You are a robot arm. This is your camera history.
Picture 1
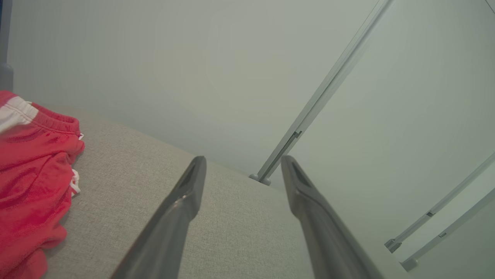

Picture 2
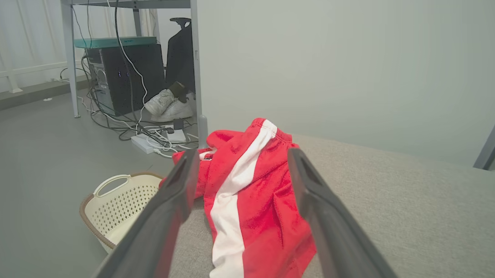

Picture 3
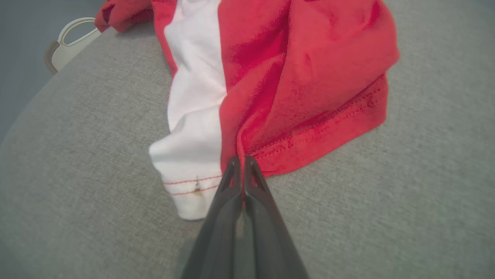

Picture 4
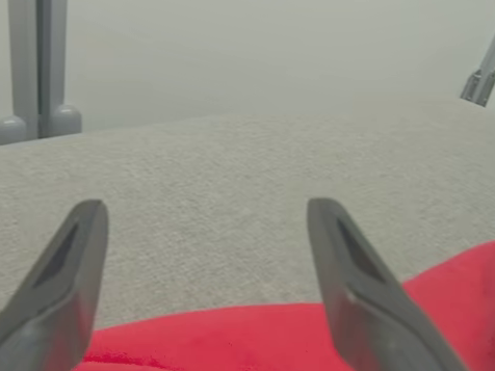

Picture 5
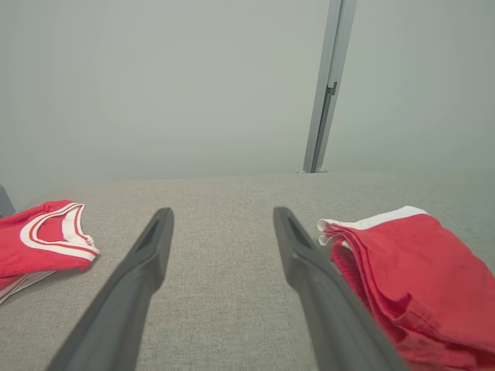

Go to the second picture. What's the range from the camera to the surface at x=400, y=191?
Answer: about 33.2 centimetres
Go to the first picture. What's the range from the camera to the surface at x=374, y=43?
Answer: about 66.1 centimetres
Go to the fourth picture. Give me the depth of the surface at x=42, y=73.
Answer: about 61.6 centimetres
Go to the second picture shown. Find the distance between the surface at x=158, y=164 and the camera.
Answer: about 108.6 centimetres
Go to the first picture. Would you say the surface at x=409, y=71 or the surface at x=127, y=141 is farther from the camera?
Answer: the surface at x=409, y=71
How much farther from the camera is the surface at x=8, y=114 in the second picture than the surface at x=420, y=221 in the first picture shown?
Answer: 52.9 centimetres
